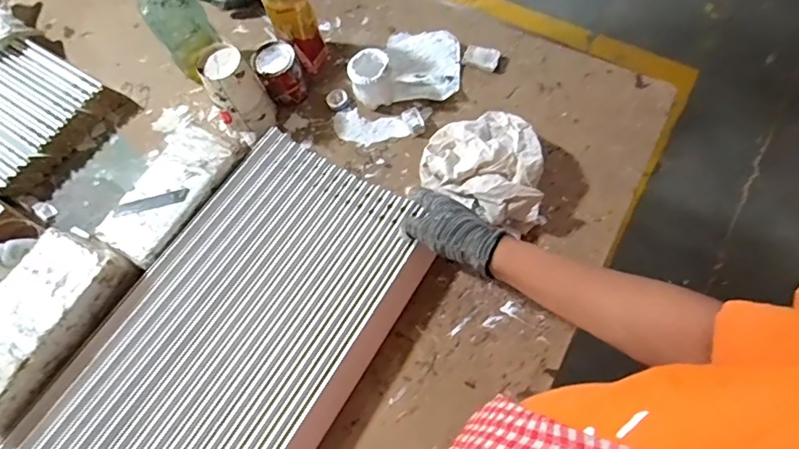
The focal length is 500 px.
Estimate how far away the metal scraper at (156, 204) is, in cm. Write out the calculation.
Endpoints: (114, 212), (188, 193)
True span: about 10.0 cm
Span in pixels = sqrt((188 - 114)^2 + (212 - 193)^2) = 76 px
Distance = focal length * true span / span in pixels = 500 * 10.0 / 76 = 65.8 cm
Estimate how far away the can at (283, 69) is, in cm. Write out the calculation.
Endpoints: (265, 42), (296, 104)
True span: about 10.3 cm
Span in pixels = sqrt((296 - 265)^2 + (104 - 42)^2) = 69 px
Distance = focal length * true span / span in pixels = 500 * 10.3 / 69 = 74.6 cm
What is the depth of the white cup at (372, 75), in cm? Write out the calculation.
Endpoints: (370, 47), (370, 109)
True span: about 9.1 cm
Span in pixels = 109 - 47 = 62 px
Distance = focal length * true span / span in pixels = 500 * 9.1 / 62 = 73.4 cm
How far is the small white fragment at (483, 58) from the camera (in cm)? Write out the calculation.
Endpoints: (464, 51), (498, 63)
True span: about 5.5 cm
Span in pixels = sqrt((498 - 464)^2 + (63 - 51)^2) = 36 px
Distance = focal length * true span / span in pixels = 500 * 5.5 / 36 = 76.4 cm
